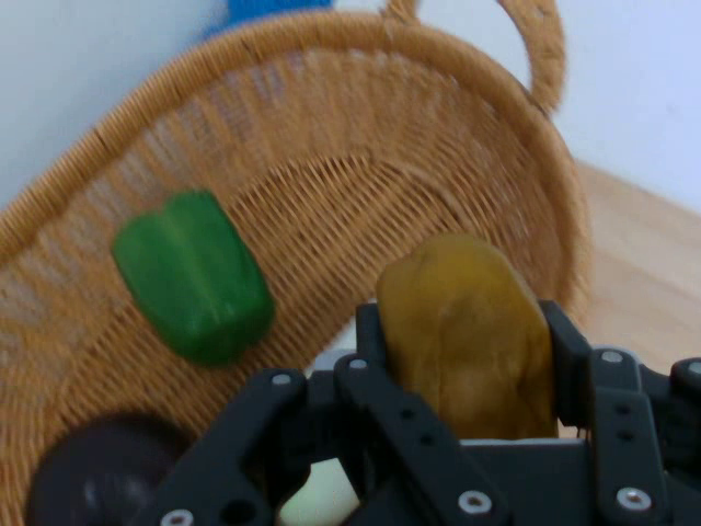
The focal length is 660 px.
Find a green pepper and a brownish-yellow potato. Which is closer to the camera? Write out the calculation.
Green pepper: at (194, 274), depth ≈ 31.7 cm
Brownish-yellow potato: at (467, 329), depth ≈ 16.0 cm
Comparison: 16.0 < 31.7
Closer: brownish-yellow potato
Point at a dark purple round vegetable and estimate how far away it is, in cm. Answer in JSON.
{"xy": [104, 476], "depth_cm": 28.6}
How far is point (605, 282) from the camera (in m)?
0.351
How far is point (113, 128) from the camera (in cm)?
34.6
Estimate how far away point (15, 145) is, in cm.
43.7
